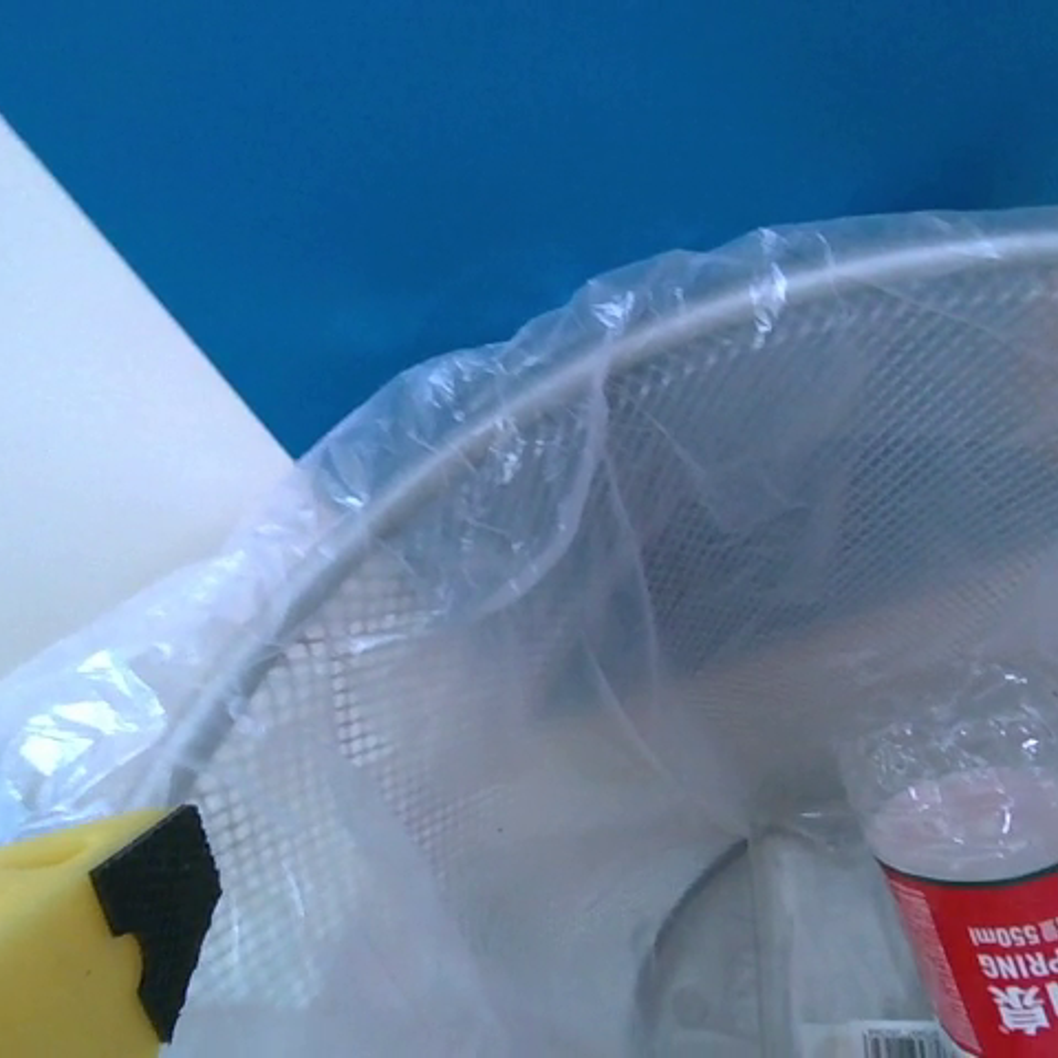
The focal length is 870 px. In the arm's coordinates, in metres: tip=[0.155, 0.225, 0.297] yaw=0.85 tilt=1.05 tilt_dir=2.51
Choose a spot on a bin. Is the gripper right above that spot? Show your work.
Bin: at (794, 285)
Spot straight below the gripper: (753, 1029)
Error right in the picture ≈ 0.027 m
Error up in the picture ≈ 0.085 m
Picture right, in the arm's axes = (cos(yaw), sin(yaw)) = (cos(0.85), sin(0.85)) = (0.660, 0.751)
Picture up, in the arm's axes = (-sin(yaw), cos(yaw)) = (-0.751, 0.660)
Move = error right × picture right + error up × picture up = 0.027 × (0.660, 0.751) + 0.085 × (-0.751, 0.660) = (-0.046, 0.076) m
Goal = tip + move = (0.155, 0.225) + (-0.046, 0.076) = (0.109, 0.301) m
Distance to move = √((-0.046)² + 0.076²) = 0.089 m
Lined up (within 0.02 m)? 0.089 ≥ 0.02, so no
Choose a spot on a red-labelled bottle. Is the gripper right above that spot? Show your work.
Red-labelled bottle: at (986, 871)
Spot straight below the gripper: (753, 1029)
Error right in the picture ≈ 0.066 m
Error up in the picture ≈ 0.025 m
Picture right, in the arm's axes = (cos(yaw), sin(yaw)) = (cos(0.85), sin(0.85)) = (0.660, 0.751)
Picture up, in the arm's axes = (-sin(yaw), cos(yaw)) = (-0.751, 0.660)
Move = error right × picture right + error up × picture up = 0.066 × (0.660, 0.751) + 0.025 × (-0.751, 0.660) = (0.025, 0.066) m
Goal = tip + move = (0.155, 0.225) + (0.025, 0.066) = (0.180, 0.291) m
Distance to move = √(0.025² + 0.066²) = 0.071 m
Lined up (within 0.02 m)? 0.071 ≥ 0.02, so no
